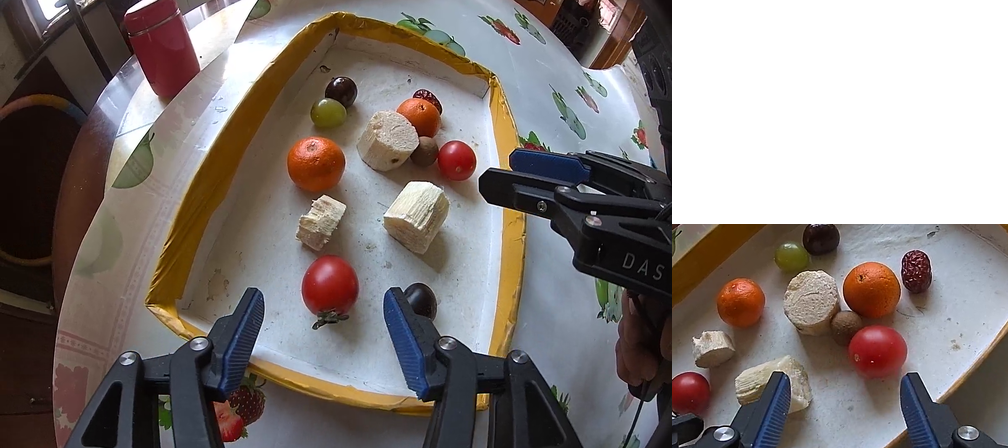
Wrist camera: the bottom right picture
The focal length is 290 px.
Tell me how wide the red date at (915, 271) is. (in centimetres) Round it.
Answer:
approximately 2 cm
